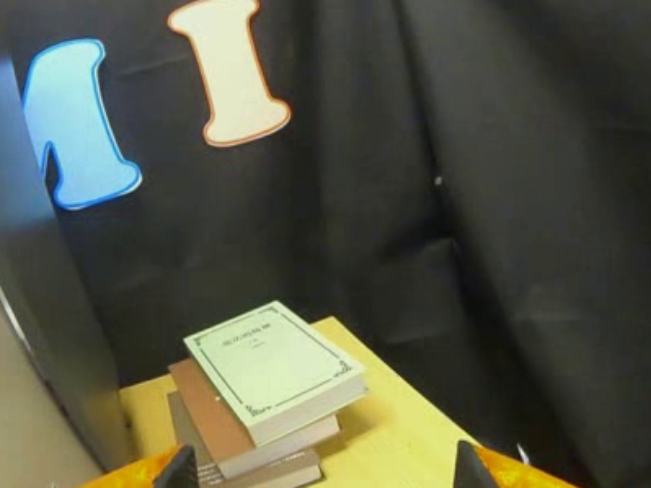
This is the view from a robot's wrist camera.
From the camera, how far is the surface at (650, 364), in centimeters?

That's 70.7 centimeters.

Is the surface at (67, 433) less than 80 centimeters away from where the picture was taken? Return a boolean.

True

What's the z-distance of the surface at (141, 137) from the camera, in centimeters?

Somewhere near 80.7 centimeters.

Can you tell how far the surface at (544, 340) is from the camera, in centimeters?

It's roughly 81.0 centimeters from the lens.

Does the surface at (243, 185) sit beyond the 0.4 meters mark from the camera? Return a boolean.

True

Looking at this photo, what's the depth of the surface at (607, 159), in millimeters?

Estimated at 670 millimeters.

